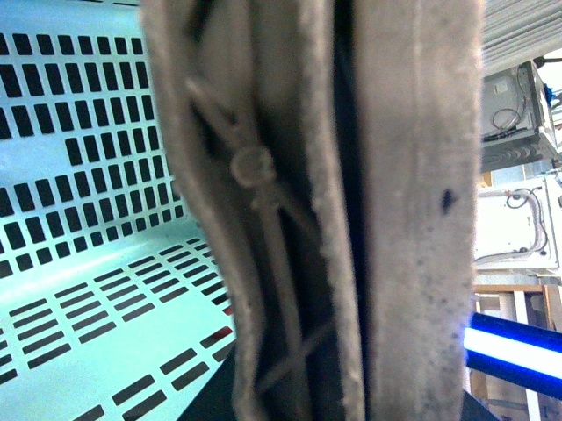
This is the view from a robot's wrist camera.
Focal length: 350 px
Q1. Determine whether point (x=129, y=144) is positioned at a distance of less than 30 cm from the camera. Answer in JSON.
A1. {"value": true}

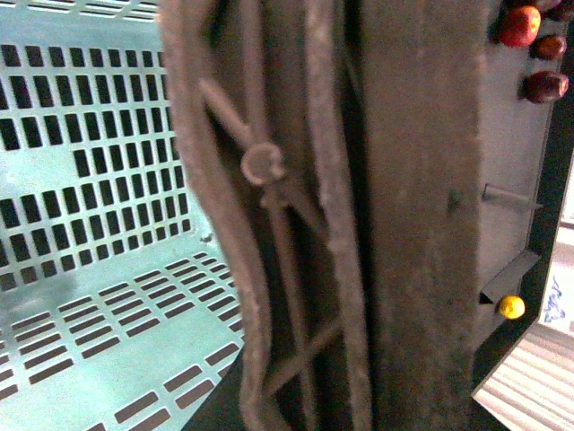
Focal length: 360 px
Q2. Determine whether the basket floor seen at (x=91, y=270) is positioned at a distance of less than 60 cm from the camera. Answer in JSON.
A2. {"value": true}

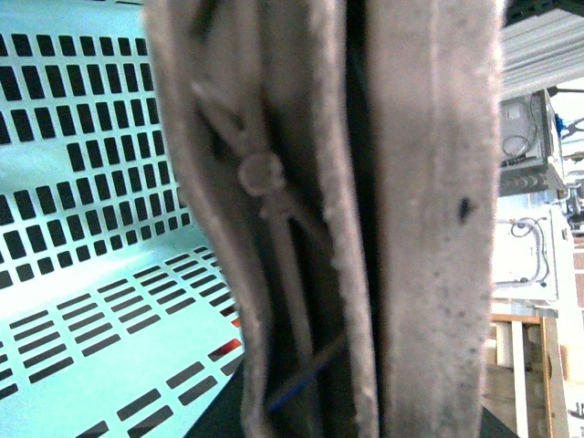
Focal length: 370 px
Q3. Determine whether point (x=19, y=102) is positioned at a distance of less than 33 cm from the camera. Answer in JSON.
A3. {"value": true}

